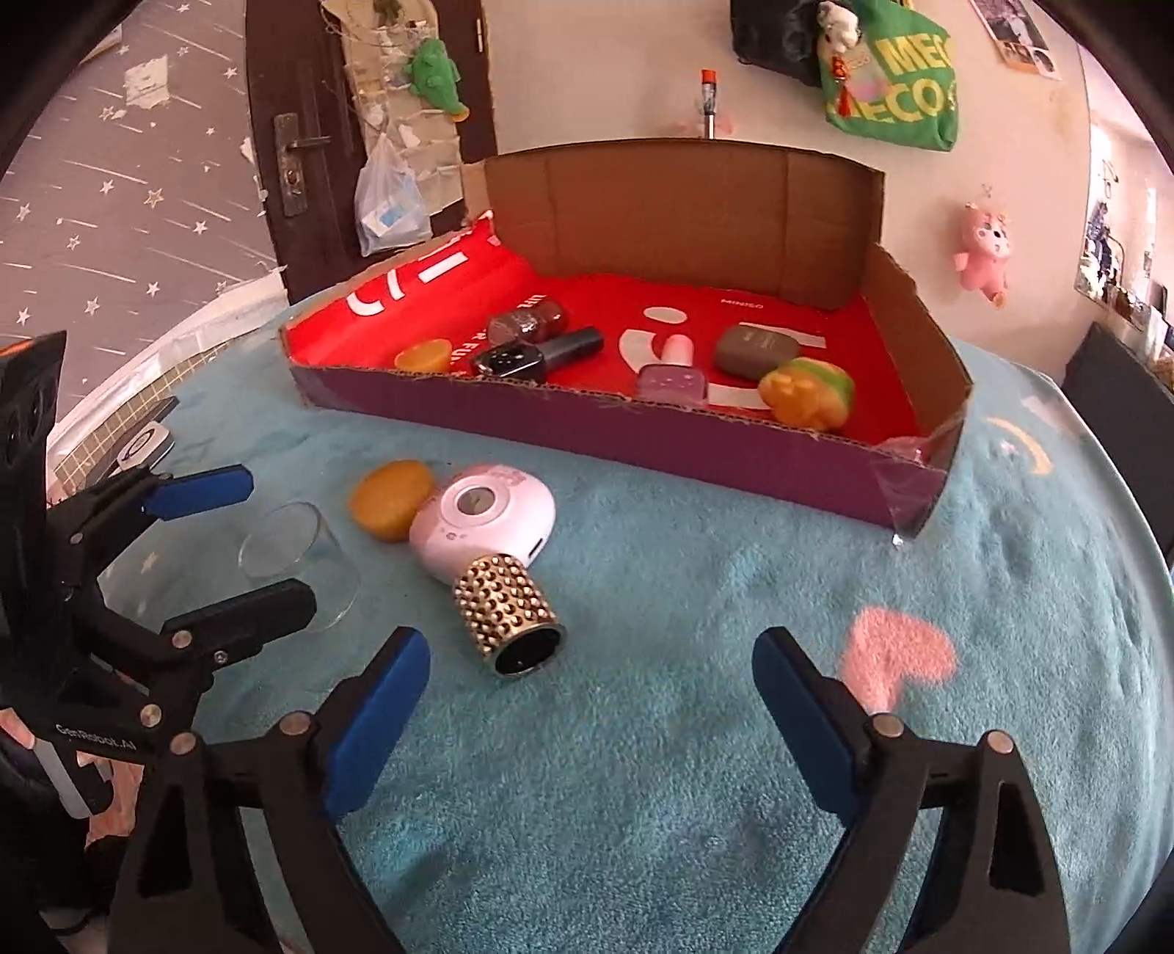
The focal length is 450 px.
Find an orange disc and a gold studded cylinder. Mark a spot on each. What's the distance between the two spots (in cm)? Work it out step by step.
Orange disc: pixel (391, 497), depth: about 16.5 cm
Gold studded cylinder: pixel (511, 617), depth: about 11.6 cm
Offset in the image plane: about 6.6 cm
Depth offset = 16.5 - 11.6 = 4.9 cm
Straight-line distance = sqrt(offset in the image plane^2 + depth offset^2) = sqrt(6.6^2 + 4.9^2) = 8.2 cm
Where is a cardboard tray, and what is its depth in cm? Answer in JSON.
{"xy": [661, 434], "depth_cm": 16.3}
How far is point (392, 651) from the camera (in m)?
0.09
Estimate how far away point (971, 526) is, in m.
0.15
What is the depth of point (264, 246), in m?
0.59
